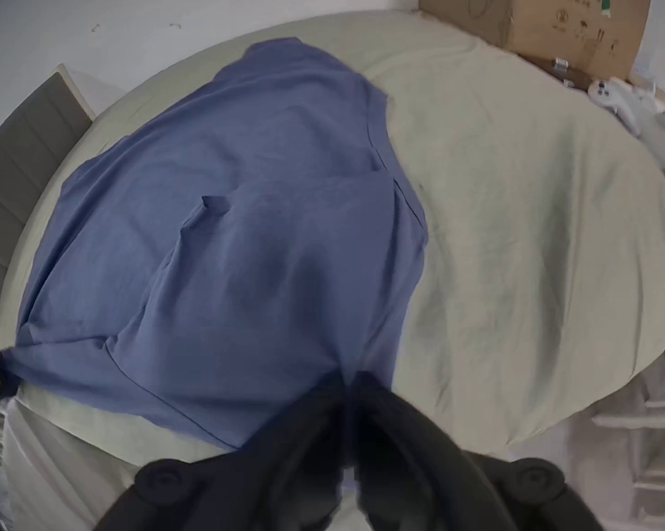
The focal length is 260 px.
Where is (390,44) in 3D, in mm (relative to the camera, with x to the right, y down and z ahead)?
(102, -412, 357)

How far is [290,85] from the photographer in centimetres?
27.3

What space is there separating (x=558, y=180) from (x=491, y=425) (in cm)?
21.2

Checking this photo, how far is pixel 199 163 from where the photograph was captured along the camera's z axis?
251 mm

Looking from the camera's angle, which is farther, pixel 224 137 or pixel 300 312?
pixel 224 137

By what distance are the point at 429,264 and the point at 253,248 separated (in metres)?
0.115

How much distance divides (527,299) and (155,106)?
70.4cm

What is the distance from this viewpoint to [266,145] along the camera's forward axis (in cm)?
23.4

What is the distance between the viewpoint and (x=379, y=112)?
0.767ft

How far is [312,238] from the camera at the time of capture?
167mm

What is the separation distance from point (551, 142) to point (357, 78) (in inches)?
9.28

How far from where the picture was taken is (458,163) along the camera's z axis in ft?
0.618

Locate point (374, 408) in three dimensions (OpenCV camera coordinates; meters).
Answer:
(0.014, 0.047, 0.076)

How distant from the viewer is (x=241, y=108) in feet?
0.902

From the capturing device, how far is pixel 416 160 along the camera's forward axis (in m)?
0.195

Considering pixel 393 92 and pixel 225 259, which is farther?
pixel 393 92

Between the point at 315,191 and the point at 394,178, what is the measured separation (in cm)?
6.1

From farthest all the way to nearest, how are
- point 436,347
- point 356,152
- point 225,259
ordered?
point 356,152 > point 225,259 > point 436,347

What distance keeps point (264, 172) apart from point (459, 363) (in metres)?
0.212

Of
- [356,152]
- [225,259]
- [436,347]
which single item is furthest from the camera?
[356,152]

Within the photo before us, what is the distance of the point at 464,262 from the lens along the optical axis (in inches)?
5.84

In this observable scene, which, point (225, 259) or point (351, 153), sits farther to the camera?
point (351, 153)

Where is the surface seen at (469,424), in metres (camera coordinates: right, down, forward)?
(0.073, 0.086, 0.108)
